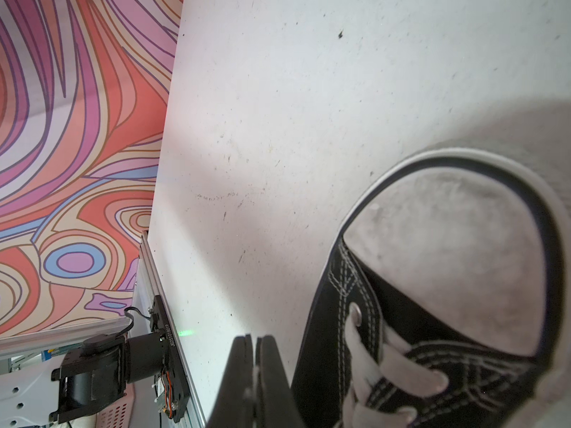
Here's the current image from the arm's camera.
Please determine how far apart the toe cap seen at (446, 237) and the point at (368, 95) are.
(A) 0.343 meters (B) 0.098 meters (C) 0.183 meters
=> B
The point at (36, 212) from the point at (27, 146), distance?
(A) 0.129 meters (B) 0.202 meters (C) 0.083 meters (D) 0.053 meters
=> A
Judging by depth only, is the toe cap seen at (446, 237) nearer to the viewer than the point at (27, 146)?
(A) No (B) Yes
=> B
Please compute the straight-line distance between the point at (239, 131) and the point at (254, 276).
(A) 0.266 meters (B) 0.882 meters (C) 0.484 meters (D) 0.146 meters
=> D
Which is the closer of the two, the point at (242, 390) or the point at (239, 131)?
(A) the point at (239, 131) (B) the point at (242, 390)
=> B
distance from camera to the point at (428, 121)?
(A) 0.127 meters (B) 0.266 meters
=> A
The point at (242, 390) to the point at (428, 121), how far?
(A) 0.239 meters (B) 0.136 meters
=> B
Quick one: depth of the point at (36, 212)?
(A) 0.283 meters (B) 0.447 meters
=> B
